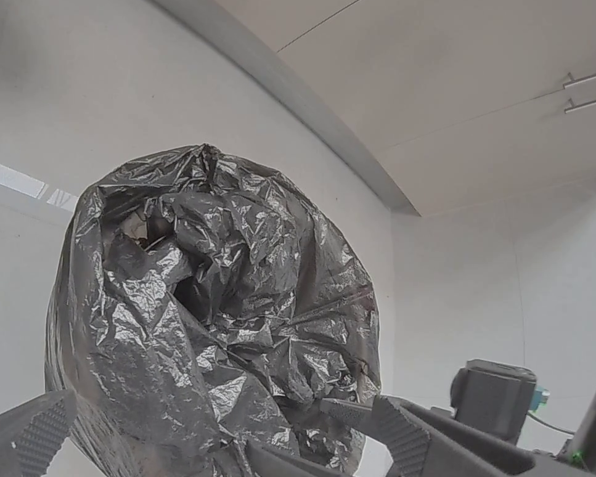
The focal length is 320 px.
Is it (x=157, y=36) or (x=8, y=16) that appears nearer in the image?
(x=8, y=16)

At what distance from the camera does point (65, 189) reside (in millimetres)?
313

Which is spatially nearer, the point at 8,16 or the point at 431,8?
the point at 8,16

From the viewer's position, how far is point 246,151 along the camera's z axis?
1.999ft

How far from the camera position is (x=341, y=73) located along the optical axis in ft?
1.999

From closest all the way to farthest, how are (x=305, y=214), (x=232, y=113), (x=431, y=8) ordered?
(x=305, y=214) < (x=431, y=8) < (x=232, y=113)

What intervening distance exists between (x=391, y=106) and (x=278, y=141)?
0.261 metres

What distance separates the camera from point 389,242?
116.0 cm

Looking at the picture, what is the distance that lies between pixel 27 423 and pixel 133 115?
18.07 inches

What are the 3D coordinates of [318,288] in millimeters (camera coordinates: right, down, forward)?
(18, 41, 267)

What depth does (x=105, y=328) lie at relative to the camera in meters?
0.111

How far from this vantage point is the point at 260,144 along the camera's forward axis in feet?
2.123

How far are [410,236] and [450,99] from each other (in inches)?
22.34

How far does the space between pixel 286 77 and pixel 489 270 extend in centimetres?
79.7

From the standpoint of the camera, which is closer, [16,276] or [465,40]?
[16,276]

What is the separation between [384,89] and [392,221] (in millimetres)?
626

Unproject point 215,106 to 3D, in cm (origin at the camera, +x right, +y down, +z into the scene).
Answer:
(-14.5, -24.7, 55.8)

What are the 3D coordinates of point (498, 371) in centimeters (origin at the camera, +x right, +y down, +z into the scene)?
(10.0, 6.2, 14.2)

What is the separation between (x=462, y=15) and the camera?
1.520 ft

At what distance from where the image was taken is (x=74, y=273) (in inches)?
4.50

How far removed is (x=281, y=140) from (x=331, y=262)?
0.512 metres

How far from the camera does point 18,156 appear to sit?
0.883 ft

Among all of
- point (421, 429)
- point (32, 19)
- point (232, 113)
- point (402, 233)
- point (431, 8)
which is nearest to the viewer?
point (421, 429)
